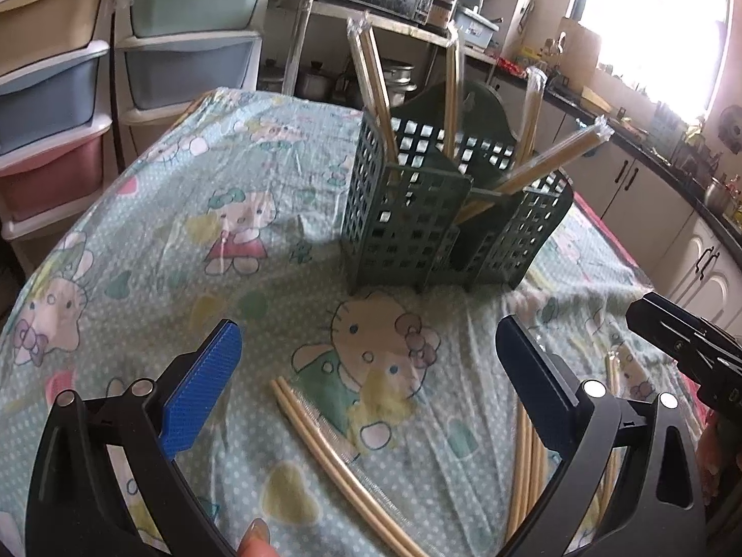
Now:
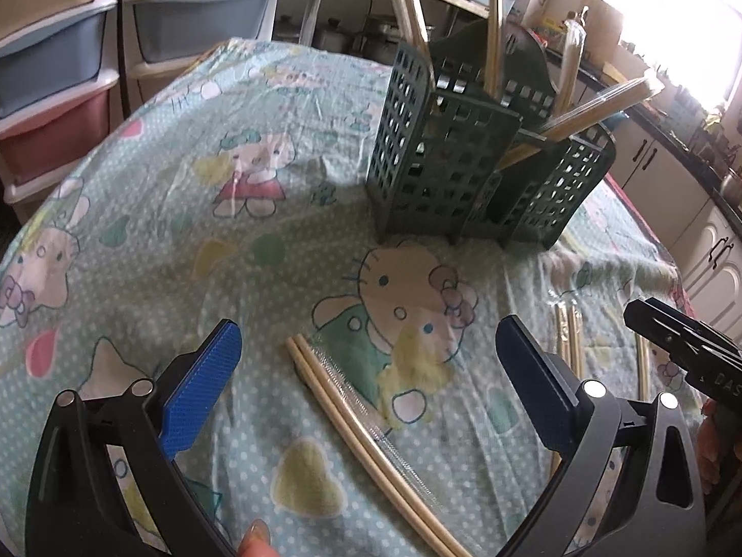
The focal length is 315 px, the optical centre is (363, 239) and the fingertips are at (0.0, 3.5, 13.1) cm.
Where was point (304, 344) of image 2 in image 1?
[284, 385]
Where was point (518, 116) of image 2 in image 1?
[469, 178]
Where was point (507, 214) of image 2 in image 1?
[468, 262]
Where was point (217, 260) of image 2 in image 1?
[209, 314]
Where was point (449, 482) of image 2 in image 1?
[413, 500]
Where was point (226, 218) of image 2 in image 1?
[216, 276]
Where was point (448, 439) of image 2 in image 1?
[410, 463]
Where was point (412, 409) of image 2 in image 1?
[378, 438]
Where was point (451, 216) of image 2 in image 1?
[415, 268]
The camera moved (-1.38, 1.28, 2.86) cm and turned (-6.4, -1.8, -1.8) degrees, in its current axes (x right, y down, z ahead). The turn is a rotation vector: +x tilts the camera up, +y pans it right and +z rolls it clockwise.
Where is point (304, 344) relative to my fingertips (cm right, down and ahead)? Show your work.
In image 1: (284, 385)
Lens distortion: too large to triangulate
Depth by eye ≈ 14.5 cm
Right of the camera ≈ -2.9 cm
Down from the camera ≈ 5.1 cm
From the fingertips = (right, down, depth) − fingertips = (-2.9, 5.1, 14.5) − (0.0, 3.5, 13.1) = (-2.9, 1.6, 1.4) cm
Would closing now pinch that exact spot? no
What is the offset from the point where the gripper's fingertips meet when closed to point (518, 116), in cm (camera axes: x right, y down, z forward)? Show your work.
In image 1: (469, 178)
Lens distortion: too large to triangulate
Depth by eye ≈ 15.5 cm
Right of the camera ≈ 8.9 cm
Down from the camera ≈ -7.0 cm
From the fingertips = (right, down, depth) − fingertips = (8.9, -7.0, 15.5) − (0.0, 3.5, 13.1) = (8.9, -10.5, 2.4) cm
Would closing now pinch that exact spot? no
